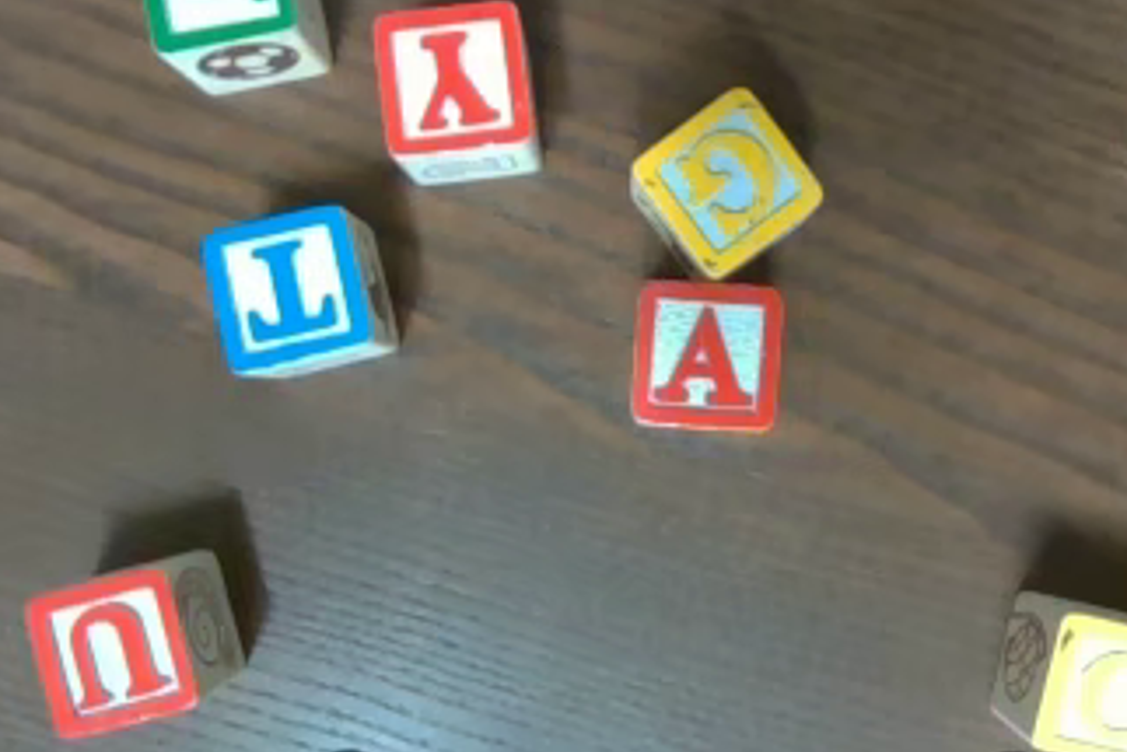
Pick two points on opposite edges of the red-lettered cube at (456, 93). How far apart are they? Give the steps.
True size ~ 3.1 cm
Opposite edges: (381, 103), (530, 84)
Apparent size = sqrt((530 - 381)**2 + (103 - 84)**2) = 150 px
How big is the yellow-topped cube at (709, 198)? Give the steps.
True size ~ 3.2 cm
Opposite edges: (663, 233), (787, 141)
Apparent size = sqrt((787 - 663)**2 + (233 - 141)**2) = 154 px
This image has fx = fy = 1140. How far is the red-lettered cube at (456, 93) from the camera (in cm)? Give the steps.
Distance from the camera = focal length * true size / apparent size = 1140 * 3.1 / 150 = 23.6 cm
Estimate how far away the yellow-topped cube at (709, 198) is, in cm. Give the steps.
Distance from the camera = focal length * true size / apparent size = 1140 * 3.2 / 154 = 23.7 cm
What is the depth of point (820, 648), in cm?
26.9
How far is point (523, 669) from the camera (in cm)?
26.6
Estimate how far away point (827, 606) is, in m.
0.269
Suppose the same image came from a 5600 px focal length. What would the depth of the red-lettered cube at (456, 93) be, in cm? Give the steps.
Distance from the camera = focal length * true size / apparent size = 5600 * 3.1 / 150 = 115.7 cm
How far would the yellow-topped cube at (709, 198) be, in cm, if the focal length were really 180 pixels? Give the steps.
Distance from the camera = focal length * true size / apparent size = 180 * 3.2 / 154 = 3.7 cm
